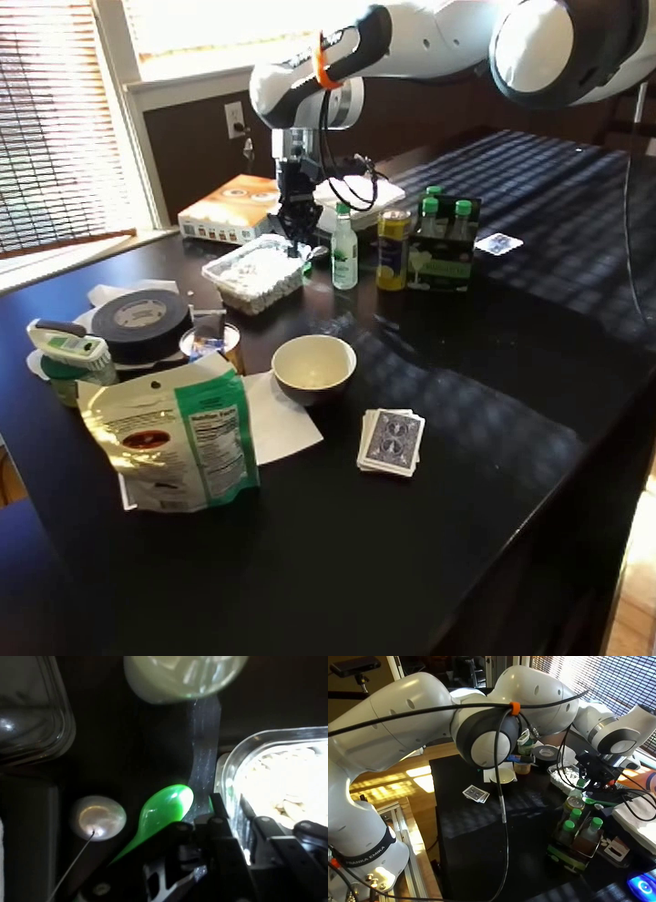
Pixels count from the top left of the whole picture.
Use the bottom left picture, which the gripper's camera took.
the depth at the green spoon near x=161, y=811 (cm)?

~19 cm

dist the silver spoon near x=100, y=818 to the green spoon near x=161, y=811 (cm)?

~4 cm

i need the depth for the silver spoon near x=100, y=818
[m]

~0.18 m

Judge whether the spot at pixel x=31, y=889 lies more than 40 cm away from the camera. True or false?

false

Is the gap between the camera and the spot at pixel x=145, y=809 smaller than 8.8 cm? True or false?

false

